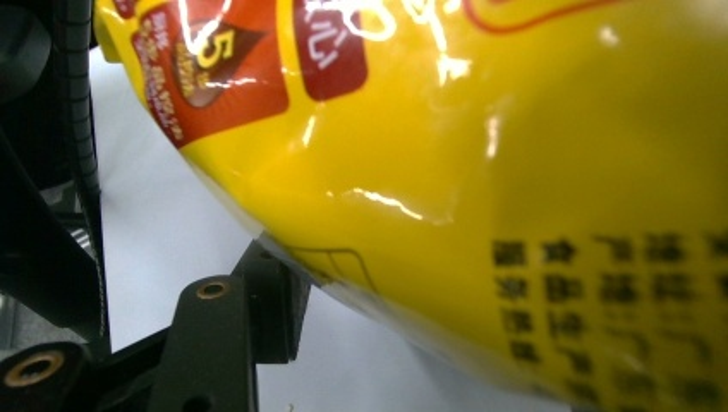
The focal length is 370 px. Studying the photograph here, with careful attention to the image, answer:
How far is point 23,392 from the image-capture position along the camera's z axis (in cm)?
5.8

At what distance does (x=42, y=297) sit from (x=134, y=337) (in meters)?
0.230

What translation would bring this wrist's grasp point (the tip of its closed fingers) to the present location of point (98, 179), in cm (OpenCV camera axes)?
(-15.8, -2.4, 9.6)

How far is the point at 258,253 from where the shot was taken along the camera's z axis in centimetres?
8.6

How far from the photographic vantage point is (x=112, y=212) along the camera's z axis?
0.192 m

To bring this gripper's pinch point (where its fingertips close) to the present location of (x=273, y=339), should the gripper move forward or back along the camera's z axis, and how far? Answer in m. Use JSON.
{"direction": "back", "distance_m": 0.028}

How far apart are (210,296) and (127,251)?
0.414 feet

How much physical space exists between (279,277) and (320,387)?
2.33 inches

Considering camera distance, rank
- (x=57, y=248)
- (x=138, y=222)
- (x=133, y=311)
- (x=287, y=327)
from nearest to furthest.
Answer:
(x=287, y=327) < (x=133, y=311) < (x=138, y=222) < (x=57, y=248)

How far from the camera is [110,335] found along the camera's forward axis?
0.496 feet

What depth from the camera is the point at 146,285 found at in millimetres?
162

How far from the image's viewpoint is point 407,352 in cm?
12.2

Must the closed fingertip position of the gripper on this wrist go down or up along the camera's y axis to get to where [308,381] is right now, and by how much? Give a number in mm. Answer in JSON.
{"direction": "down", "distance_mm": 50}

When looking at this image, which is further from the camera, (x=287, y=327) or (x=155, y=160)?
(x=155, y=160)

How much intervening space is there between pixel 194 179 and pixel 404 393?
5.73 inches

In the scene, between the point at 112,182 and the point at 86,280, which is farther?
the point at 86,280

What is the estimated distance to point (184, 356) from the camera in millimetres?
62

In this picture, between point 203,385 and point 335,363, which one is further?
point 335,363

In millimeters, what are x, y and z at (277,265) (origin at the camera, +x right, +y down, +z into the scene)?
(-19, 13, 83)

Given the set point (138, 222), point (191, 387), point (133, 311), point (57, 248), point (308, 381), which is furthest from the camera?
point (57, 248)

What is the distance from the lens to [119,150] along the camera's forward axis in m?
0.219

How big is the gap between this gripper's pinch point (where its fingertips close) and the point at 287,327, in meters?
0.043

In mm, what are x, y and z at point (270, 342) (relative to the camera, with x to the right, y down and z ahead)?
(-21, 31, 84)

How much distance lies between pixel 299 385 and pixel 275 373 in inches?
0.40

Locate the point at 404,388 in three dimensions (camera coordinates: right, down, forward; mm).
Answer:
(13, 57, 116)

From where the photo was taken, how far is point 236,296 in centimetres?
7.6
